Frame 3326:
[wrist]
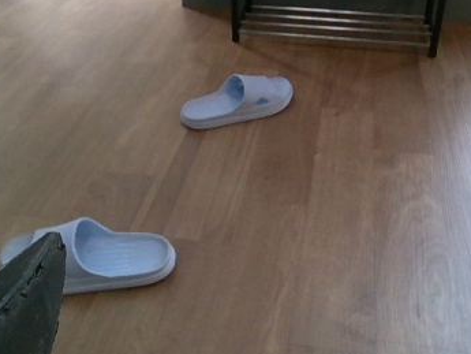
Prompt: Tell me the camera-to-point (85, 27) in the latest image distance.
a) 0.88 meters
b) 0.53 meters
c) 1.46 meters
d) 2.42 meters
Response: c

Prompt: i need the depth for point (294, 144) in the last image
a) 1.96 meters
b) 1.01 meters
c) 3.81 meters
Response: b

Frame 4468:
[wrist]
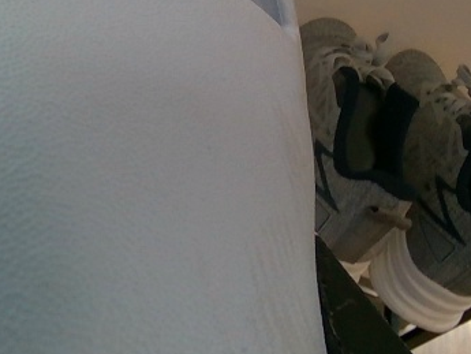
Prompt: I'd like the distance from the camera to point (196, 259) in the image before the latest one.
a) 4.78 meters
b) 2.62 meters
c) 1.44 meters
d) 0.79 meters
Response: d

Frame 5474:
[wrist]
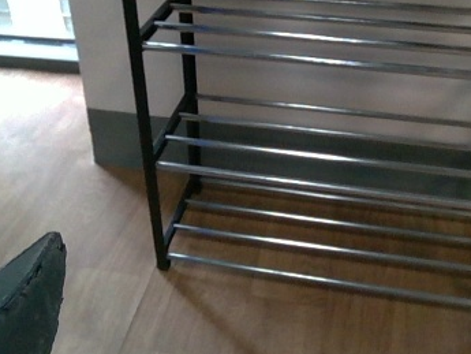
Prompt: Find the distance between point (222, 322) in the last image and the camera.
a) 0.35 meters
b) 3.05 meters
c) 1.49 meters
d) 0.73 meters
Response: d

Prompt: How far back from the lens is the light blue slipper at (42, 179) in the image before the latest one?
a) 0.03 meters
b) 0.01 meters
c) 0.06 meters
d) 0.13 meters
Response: c

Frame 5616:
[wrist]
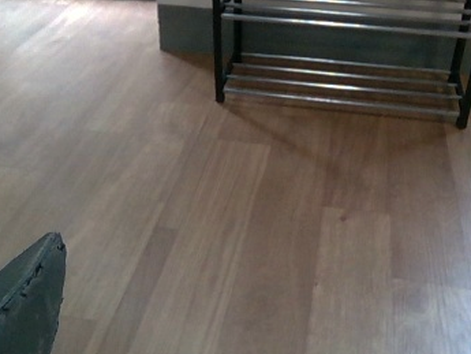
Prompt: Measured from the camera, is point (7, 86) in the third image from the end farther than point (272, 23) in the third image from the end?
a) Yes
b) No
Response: b

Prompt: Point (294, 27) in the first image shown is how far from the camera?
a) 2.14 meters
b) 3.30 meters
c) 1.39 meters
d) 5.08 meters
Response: c

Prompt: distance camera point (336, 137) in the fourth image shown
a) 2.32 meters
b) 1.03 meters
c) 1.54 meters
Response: b

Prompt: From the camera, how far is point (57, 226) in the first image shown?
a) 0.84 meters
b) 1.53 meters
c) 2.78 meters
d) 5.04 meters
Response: a

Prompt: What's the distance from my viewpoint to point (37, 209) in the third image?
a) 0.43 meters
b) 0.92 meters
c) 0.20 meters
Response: b

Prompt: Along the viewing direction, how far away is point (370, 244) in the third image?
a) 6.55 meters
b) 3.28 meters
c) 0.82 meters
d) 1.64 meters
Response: c

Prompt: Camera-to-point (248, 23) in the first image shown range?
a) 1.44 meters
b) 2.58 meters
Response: a

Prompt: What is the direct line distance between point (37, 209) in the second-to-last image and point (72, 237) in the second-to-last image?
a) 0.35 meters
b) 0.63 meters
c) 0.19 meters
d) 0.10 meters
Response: d

